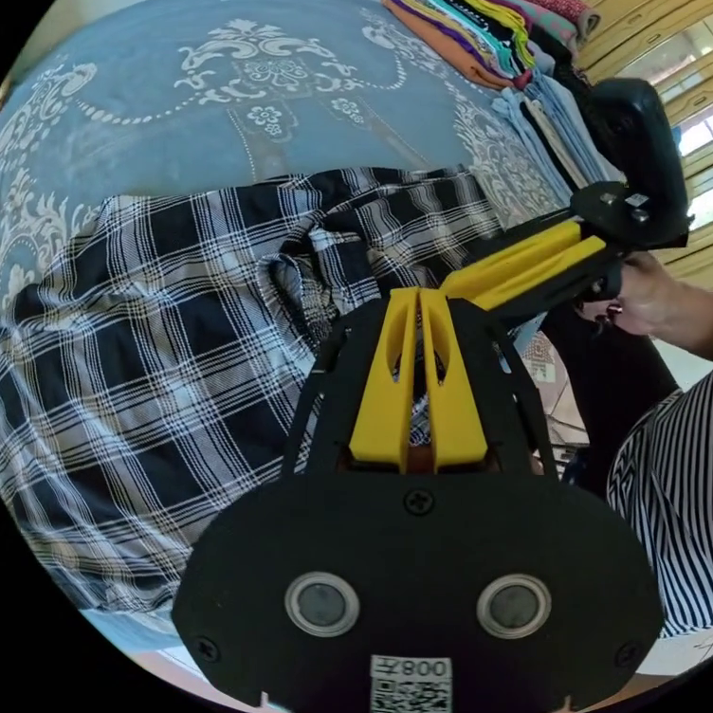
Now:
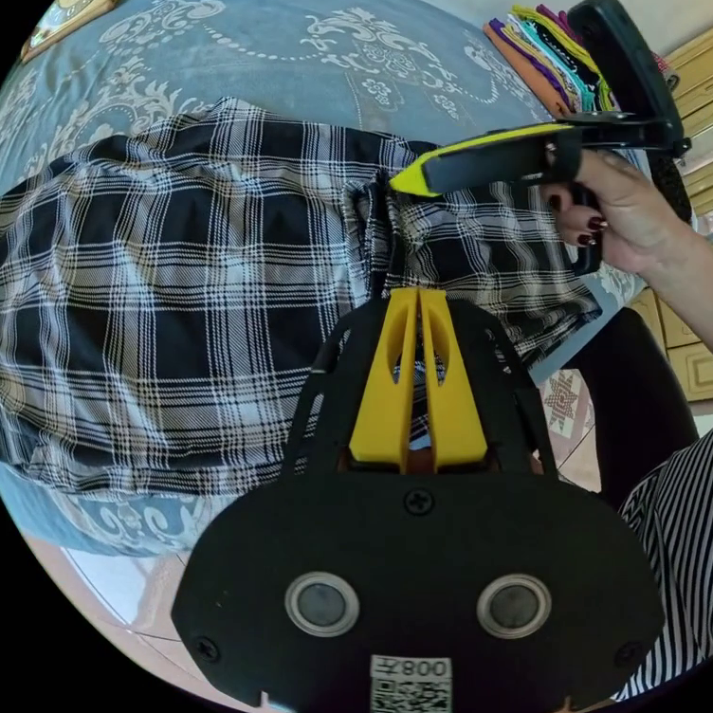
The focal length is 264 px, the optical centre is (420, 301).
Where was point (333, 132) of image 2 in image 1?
[223, 198]
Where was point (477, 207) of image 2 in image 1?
[403, 229]
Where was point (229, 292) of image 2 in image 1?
[185, 417]
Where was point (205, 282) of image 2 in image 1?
[161, 413]
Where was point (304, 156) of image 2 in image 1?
[203, 239]
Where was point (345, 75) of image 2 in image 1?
[227, 112]
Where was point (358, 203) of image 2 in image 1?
[276, 272]
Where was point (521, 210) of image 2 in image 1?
[450, 210]
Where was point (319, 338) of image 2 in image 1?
[279, 427]
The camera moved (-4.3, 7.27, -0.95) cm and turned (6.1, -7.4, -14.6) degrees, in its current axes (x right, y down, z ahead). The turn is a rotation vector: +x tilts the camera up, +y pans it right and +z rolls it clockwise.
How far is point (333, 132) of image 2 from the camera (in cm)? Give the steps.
Match in image 1: (223, 198)
Lens distortion: too large to triangulate
Depth ≈ 27.1 cm
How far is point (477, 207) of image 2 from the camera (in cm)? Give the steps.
Match in image 1: (403, 229)
Lens distortion: small
With the camera's turn undone = (403, 229) rotated by (-6.1, 7.4, 14.6) degrees = (452, 260)
Shift in y = 260 - 207 = 53 px
Pixels from centre = 260 - 301 = -41 px
Depth = (focal length × move down - pixels from centre × move ahead) / shift = (264 × 7.27 - (-41) × (-0.95)) / 53 = (1919.28 - 38.95) / 53 = 1880.33 / 53 = 35.5 cm
